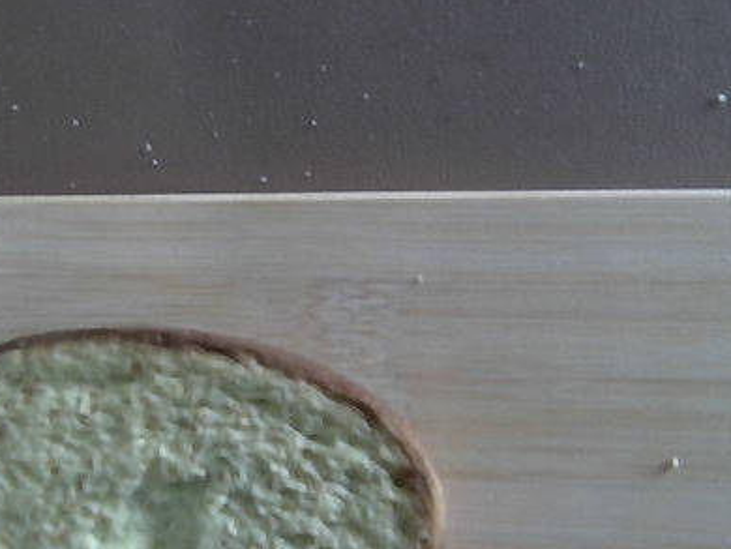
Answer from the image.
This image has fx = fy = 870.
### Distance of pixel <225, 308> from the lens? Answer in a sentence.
Measured from the camera, pixel <225, 308> is 171 millimetres away.

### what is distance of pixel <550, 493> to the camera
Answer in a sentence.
The image puts pixel <550, 493> at a depth of 162 millimetres.

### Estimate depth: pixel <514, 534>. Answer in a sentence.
The camera sees pixel <514, 534> at a depth of 162 millimetres.

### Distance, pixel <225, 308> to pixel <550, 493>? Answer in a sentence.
The vector from pixel <225, 308> to pixel <550, 493> has a length of 71 millimetres.

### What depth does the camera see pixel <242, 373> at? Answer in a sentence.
From the lens, pixel <242, 373> is about 150 millimetres away.

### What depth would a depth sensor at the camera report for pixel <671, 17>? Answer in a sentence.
Pixel <671, 17> appears at a camera distance of 186 millimetres.

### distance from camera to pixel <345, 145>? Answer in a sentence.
Along the camera's viewing axis, pixel <345, 145> is 189 millimetres out.

